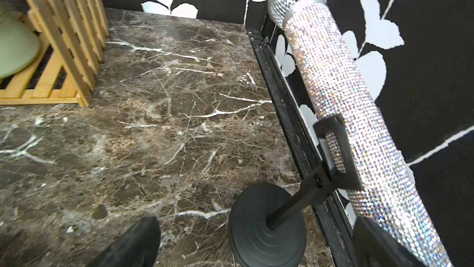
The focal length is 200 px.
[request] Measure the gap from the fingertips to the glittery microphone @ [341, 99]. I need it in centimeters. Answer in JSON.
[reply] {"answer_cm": 9.1}
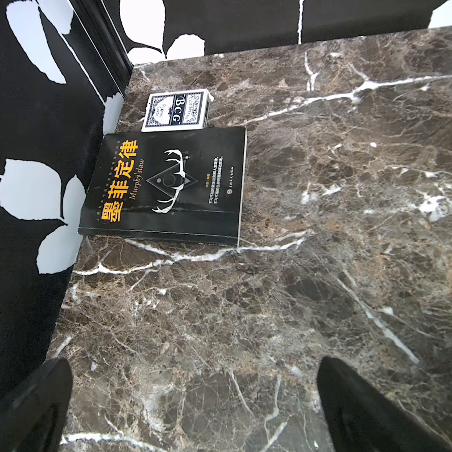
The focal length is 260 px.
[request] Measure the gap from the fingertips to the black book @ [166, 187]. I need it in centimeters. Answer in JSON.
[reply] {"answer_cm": 25.2}
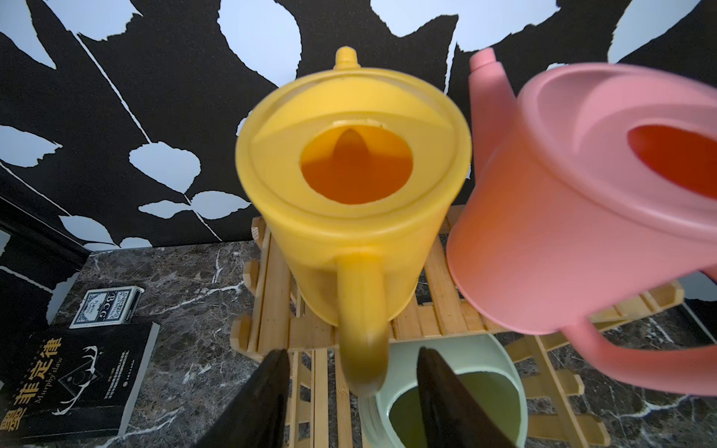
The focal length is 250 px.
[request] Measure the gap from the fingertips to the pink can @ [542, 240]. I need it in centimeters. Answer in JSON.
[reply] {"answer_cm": 9.4}
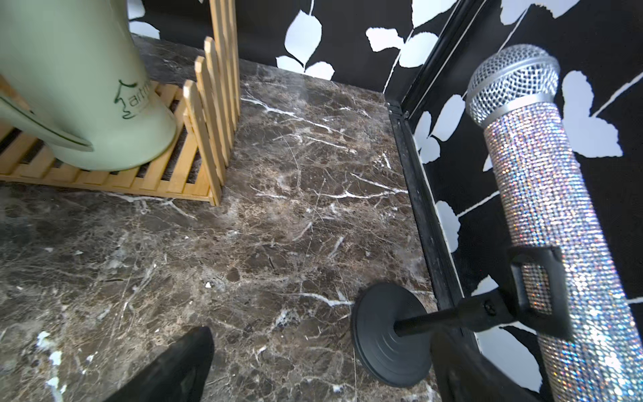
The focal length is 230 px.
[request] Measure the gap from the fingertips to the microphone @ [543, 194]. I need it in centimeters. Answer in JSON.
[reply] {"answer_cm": 14.8}
